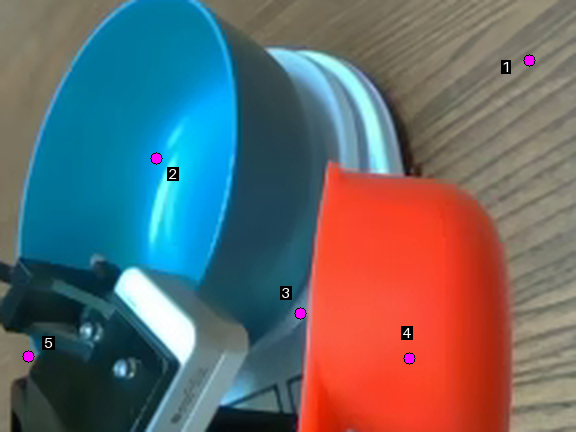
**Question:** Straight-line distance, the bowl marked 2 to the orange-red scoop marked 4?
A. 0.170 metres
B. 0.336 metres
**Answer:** B

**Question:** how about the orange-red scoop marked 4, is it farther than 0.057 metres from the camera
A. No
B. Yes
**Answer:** B

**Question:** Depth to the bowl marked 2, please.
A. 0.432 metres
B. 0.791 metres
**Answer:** A

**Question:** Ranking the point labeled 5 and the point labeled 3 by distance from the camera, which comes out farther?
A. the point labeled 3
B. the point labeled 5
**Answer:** B

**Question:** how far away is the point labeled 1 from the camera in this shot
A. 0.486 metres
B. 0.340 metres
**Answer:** B

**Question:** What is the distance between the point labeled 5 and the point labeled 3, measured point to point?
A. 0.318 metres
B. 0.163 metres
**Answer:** A

